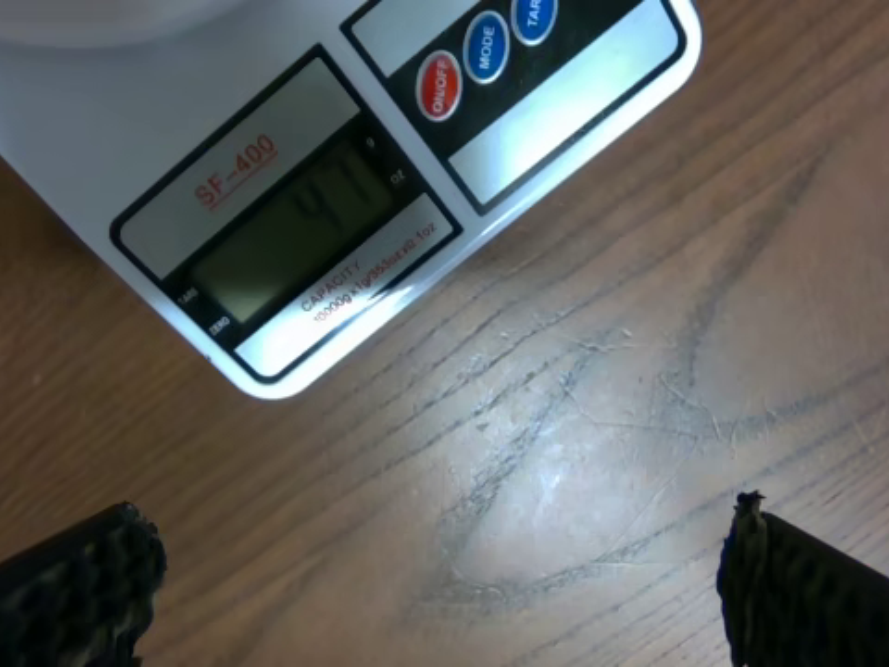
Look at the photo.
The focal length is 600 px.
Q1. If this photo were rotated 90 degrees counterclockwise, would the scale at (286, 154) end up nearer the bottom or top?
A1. bottom

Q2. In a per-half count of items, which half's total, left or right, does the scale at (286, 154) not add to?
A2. right

